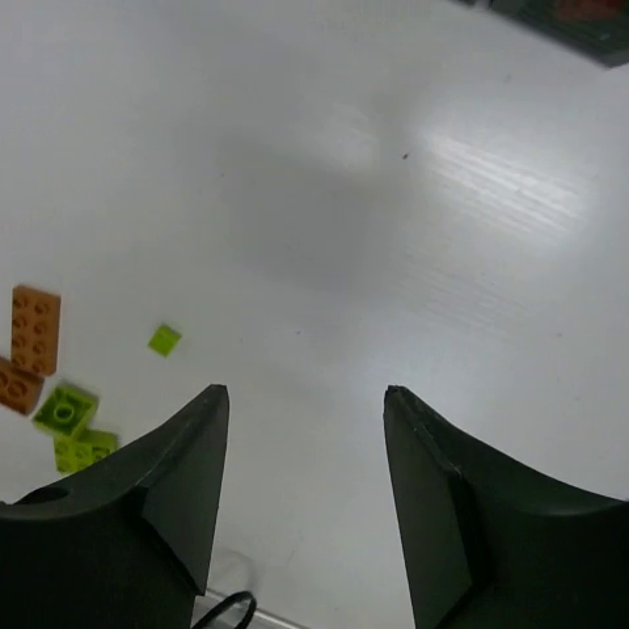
The orange-brown bricks located at (34, 328) width? In cm, please. -> To grasp the orange-brown bricks located at (34, 328), the gripper must open about 3.4 cm.
Where along the depth axis is the black bins located at (619, 26), counting from the camera? In cm, please. -> By my estimate, the black bins located at (619, 26) are 20.9 cm from the camera.
Estimate the distance from the camera to the orange-brown bricks located at (34, 328). In cm, please. -> Measured from the camera, the orange-brown bricks located at (34, 328) are 36.6 cm away.
